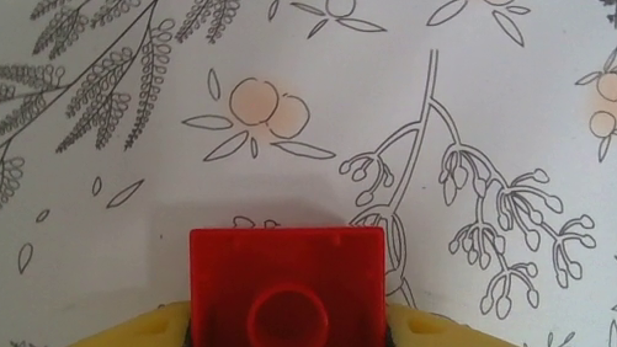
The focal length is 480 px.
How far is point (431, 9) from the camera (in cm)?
10.7
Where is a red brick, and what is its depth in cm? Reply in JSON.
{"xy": [287, 283], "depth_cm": 7.7}
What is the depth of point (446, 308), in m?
0.099
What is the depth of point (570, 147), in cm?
10.4
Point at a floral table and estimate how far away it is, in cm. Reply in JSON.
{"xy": [249, 43], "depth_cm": 10.5}
